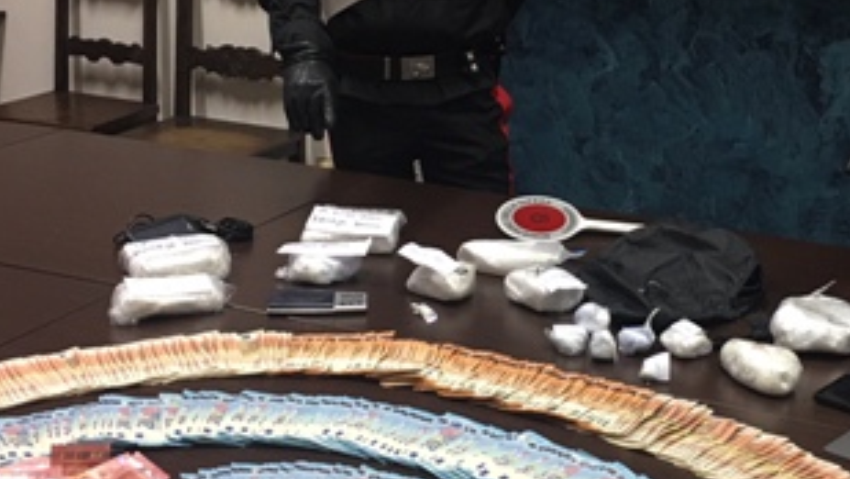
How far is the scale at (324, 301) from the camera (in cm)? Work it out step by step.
Edges: (267, 301), (368, 301)
Physical size ~ 16.2 cm
Apparent size = 368 - 267 = 101 px
Focal length ~ 1470 px
Depth = focal length * physical size / apparent size = 1470 * 16.2 / 101 = 235.8 cm
